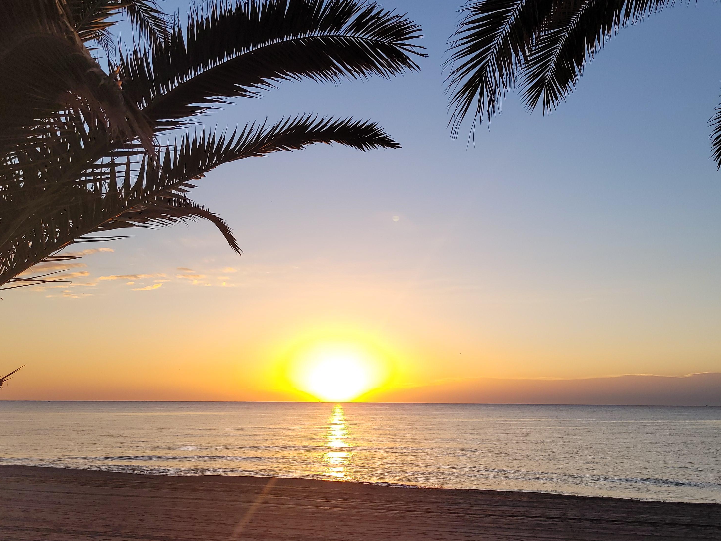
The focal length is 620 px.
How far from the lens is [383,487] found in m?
13.9

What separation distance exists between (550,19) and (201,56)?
2596mm

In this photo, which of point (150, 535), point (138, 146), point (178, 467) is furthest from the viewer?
point (178, 467)

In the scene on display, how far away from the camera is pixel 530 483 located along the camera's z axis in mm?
21214

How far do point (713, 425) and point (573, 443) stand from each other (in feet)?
150

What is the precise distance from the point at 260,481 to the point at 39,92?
502 inches

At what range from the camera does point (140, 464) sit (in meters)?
25.5

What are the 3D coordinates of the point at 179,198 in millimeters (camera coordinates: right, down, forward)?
(-1454, -573, 5050)

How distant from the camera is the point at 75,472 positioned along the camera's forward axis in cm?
1646

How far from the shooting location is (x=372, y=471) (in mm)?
25146

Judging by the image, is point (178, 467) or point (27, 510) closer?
point (27, 510)

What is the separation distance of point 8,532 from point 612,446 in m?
39.3

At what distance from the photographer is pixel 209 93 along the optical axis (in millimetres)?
4383

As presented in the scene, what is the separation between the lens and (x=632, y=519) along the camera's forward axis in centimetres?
1002

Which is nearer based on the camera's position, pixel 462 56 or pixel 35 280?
pixel 35 280

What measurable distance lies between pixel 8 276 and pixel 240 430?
59.5m

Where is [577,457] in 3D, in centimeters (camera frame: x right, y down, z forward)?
(1139, 983, 3207)

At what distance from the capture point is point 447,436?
53.7 meters

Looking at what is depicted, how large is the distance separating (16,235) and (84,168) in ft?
2.20

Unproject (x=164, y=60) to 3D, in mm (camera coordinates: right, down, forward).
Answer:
(-1325, -1410, 4293)

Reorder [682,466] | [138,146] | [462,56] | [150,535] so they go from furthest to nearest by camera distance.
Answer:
1. [682,466]
2. [150,535]
3. [462,56]
4. [138,146]

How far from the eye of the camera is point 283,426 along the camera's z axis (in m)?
74.6

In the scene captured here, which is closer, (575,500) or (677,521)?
(677,521)
